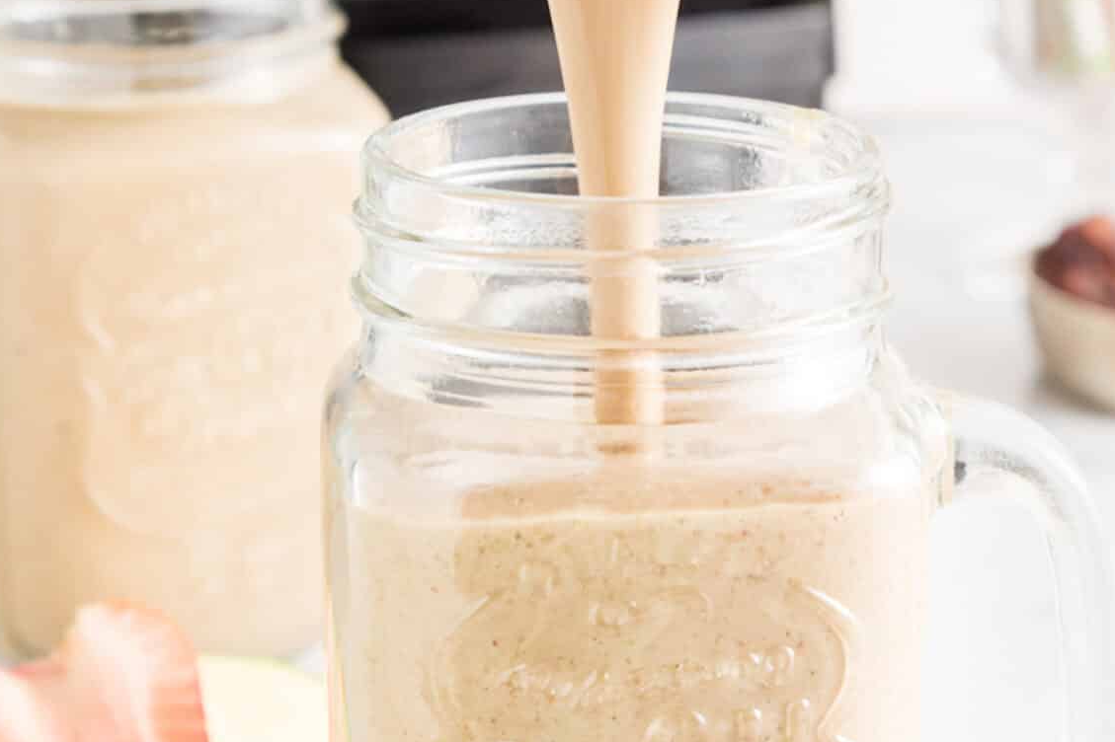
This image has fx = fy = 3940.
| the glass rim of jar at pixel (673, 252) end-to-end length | 2.6 in |
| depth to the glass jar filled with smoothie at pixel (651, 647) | 19.3 in |
